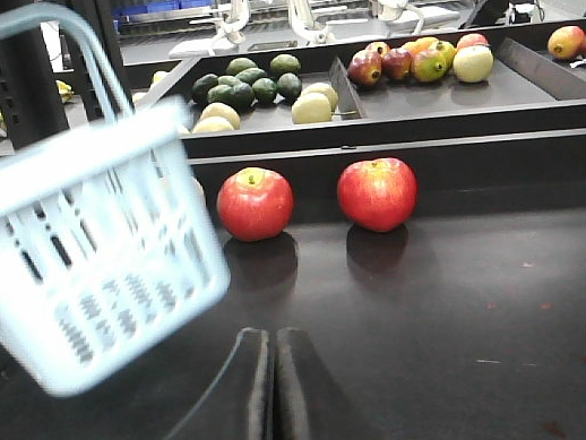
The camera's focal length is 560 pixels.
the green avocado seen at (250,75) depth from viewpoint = 139.1 centimetres
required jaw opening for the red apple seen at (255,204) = 9.6 centimetres
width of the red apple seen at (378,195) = 9.5 centimetres
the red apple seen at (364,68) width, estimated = 8.1 centimetres
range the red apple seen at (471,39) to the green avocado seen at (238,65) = 58.8 centimetres
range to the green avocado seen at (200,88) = 133.2 centimetres
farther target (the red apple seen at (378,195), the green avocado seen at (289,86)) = the green avocado
